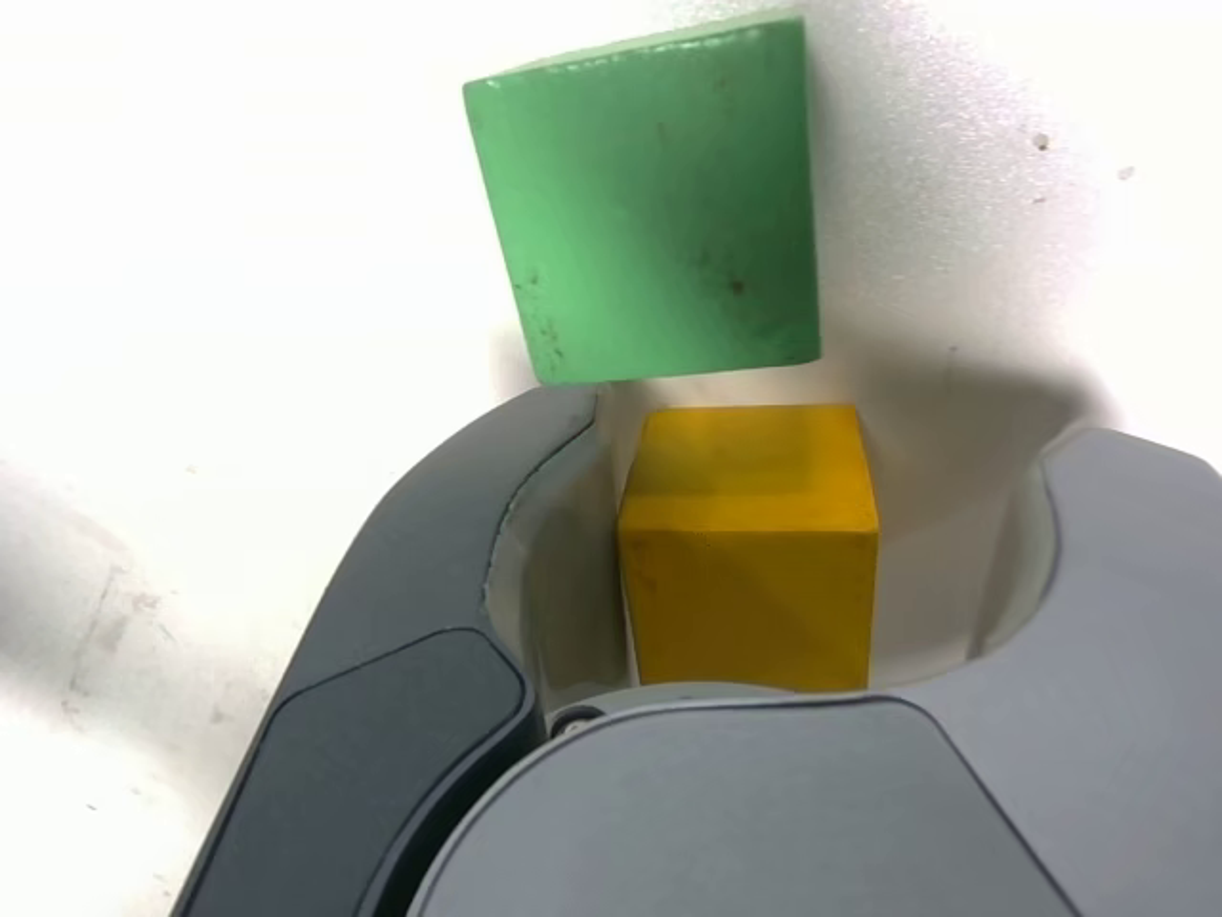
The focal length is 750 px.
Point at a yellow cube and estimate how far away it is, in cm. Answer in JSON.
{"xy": [749, 520], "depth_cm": 11.4}
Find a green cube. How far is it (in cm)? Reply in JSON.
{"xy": [646, 163], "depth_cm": 8.8}
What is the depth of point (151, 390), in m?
0.173
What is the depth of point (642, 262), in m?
0.094
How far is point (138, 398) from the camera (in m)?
0.175
